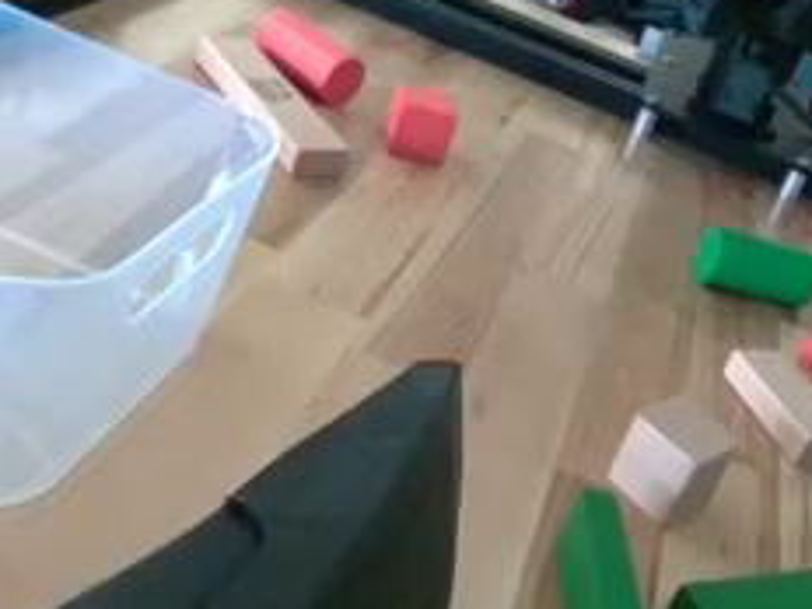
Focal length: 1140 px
Operator: width of the plain wood cube seen at (677, 446)? (in cm) No need to be exact.
Robot: 3 cm.
Operator: Figure out whether the plain wood cube seen at (677, 446) or the red block seen at (421, 113) is nearer the camera.
Robot: The plain wood cube.
